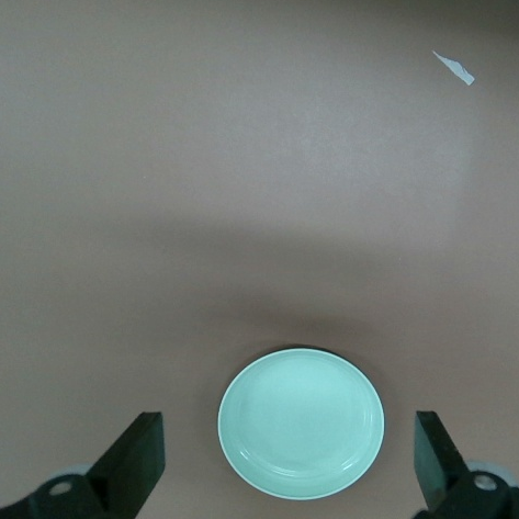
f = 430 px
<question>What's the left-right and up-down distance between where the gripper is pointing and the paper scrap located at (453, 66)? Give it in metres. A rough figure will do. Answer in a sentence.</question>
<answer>Move 0.16 meters to the right and 0.25 meters up.</answer>
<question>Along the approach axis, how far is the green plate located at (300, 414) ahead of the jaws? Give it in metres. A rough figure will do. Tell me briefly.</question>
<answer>Estimated 0.35 meters.</answer>
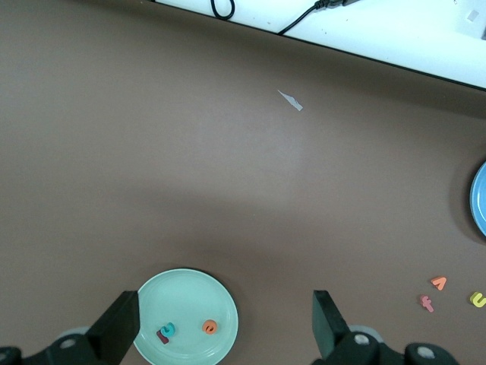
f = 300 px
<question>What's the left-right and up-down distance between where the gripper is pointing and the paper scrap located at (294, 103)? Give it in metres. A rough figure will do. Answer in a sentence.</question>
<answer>Move 0.10 meters to the right and 0.18 meters up.</answer>
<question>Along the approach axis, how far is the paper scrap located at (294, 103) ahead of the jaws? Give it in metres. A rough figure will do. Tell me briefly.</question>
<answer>Estimated 0.38 meters.</answer>
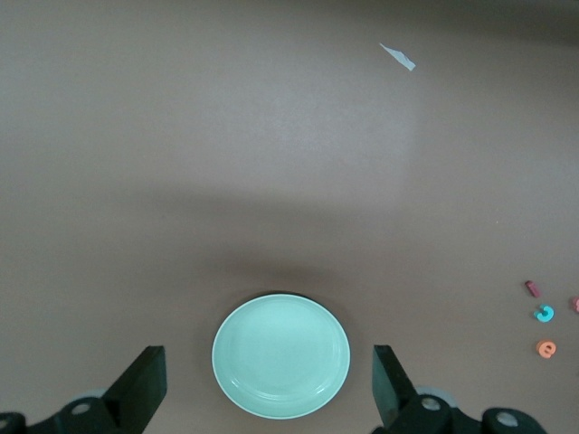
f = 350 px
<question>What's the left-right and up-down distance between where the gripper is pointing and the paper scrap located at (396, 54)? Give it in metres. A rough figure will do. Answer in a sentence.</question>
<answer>Move 0.15 meters to the right and 0.25 meters up.</answer>
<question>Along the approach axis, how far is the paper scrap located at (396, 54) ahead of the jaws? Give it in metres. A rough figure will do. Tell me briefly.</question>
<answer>Estimated 0.32 meters.</answer>
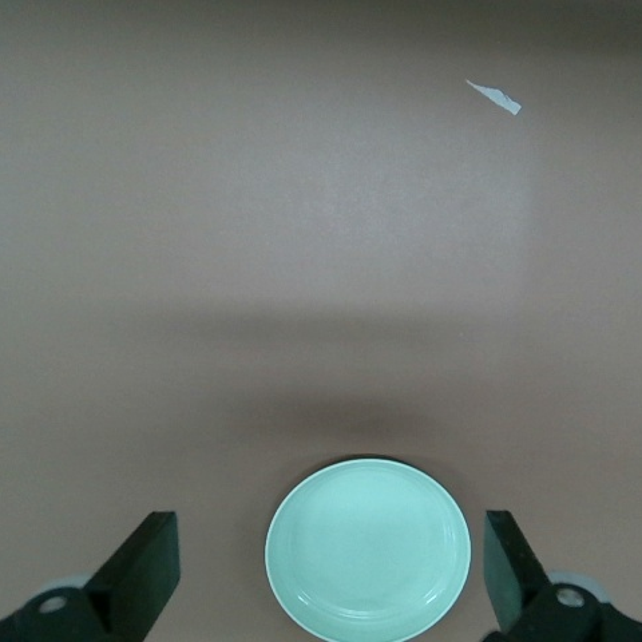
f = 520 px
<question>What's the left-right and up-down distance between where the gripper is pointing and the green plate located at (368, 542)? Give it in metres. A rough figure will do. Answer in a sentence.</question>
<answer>Move 0.01 meters to the right and 0.18 meters down.</answer>
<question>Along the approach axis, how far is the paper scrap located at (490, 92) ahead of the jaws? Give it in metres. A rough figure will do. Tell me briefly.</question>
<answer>Estimated 0.32 meters.</answer>
